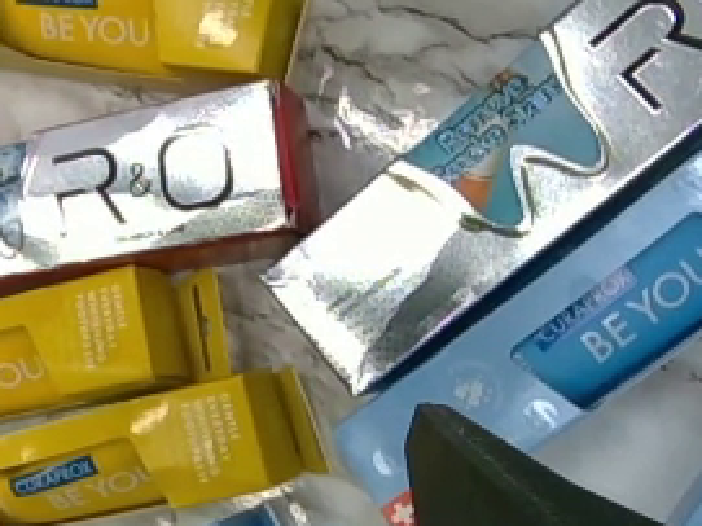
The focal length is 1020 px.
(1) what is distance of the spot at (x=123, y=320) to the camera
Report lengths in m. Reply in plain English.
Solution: Relative to the camera, the spot at (x=123, y=320) sits at a depth of 0.319m.
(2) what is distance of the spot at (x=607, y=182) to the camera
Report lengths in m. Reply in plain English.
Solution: Relative to the camera, the spot at (x=607, y=182) sits at a depth of 0.283m.
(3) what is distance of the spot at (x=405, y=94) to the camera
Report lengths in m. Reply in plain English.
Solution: Relative to the camera, the spot at (x=405, y=94) sits at a depth of 0.338m.
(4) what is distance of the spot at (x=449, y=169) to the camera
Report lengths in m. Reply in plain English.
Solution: Relative to the camera, the spot at (x=449, y=169) sits at a depth of 0.293m.
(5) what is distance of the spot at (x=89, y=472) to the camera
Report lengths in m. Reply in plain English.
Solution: Relative to the camera, the spot at (x=89, y=472) sits at a depth of 0.322m.
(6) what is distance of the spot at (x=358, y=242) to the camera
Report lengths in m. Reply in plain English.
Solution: Relative to the camera, the spot at (x=358, y=242) sits at a depth of 0.295m.
